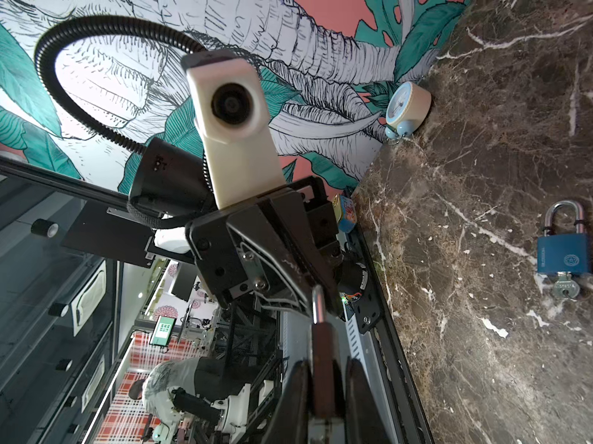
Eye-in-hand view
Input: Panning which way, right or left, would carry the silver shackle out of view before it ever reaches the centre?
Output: left
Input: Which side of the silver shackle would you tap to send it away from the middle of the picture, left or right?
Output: left
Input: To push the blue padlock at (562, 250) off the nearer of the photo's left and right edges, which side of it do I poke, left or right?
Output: left
